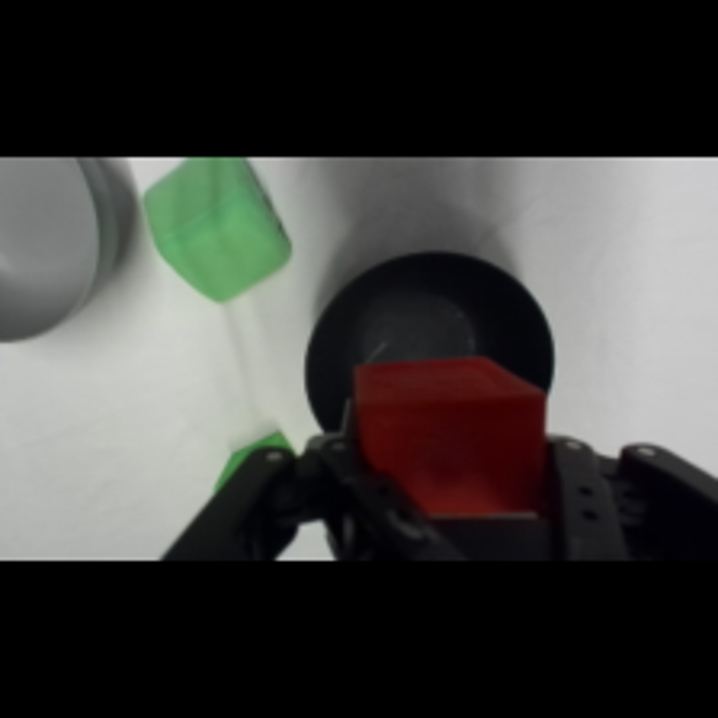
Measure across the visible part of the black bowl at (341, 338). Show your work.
Real size ≈ 16.3 cm
Opposite edges: (306, 355), (538, 310)
Apparent size = √((538 − 306)² + (355 − 310)²) = 236 px
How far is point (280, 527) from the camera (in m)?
0.10
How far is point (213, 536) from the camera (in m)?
0.08
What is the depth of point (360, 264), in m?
0.31
